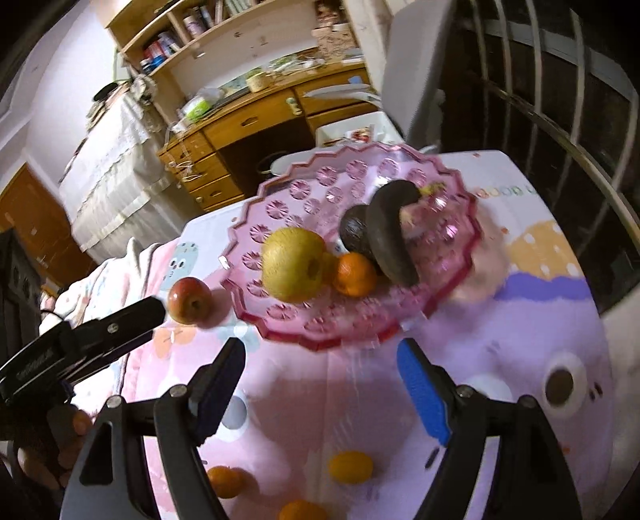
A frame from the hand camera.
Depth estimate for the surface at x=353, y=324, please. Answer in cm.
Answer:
19.1 cm.
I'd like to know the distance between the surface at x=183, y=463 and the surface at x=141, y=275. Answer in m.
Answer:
0.898 m.
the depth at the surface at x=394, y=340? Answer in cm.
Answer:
22.5 cm.
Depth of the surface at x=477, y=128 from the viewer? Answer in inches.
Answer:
21.9 in.
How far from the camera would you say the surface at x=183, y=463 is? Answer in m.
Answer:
0.043 m.
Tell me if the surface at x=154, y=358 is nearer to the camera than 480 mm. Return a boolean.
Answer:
True
